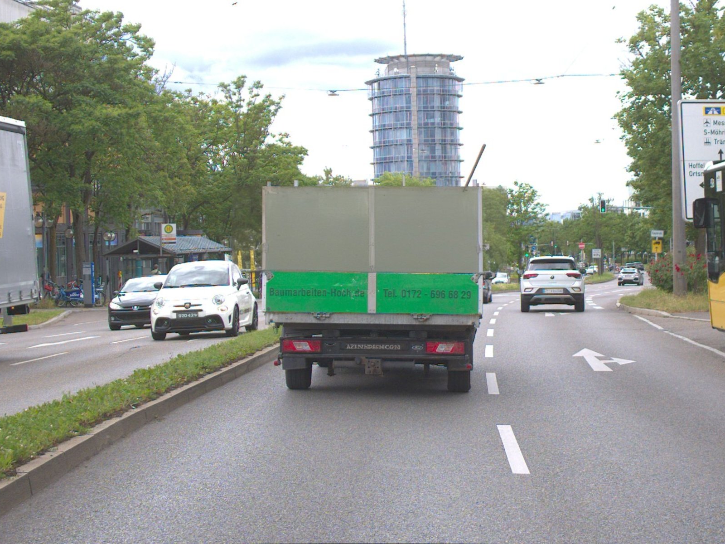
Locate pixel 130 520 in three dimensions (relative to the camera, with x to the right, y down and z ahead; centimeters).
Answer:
(-131, 139, 878)

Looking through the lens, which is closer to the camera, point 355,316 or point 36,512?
point 36,512

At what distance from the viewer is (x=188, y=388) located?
50.2 ft

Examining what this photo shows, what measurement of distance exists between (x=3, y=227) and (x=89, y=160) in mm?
42122

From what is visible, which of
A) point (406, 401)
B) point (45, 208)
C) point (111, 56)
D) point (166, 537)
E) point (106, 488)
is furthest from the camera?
point (111, 56)

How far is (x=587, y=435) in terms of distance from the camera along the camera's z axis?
13052 millimetres

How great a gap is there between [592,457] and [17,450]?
4295 mm

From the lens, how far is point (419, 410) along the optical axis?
14847 millimetres

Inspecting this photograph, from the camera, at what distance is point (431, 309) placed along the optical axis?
14.8m

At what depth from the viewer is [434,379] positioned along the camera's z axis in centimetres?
1605

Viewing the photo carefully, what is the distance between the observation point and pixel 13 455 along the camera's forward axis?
979 cm

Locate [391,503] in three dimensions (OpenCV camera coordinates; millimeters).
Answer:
(176, 1401, 9458)

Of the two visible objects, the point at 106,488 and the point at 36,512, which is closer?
the point at 36,512

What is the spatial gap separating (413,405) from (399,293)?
1256mm

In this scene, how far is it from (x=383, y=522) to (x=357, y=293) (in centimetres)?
611

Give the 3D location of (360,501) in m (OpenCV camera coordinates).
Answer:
(-0.01, 1.39, 9.49)

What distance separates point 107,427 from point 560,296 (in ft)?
102

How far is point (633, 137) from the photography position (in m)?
46.4

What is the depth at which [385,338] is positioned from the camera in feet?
51.0

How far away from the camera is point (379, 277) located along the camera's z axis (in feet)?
48.5

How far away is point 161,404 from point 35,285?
433 inches

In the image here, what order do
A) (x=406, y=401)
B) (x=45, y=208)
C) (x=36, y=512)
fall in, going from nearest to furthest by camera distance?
(x=36, y=512)
(x=406, y=401)
(x=45, y=208)

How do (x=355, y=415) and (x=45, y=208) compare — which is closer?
(x=355, y=415)
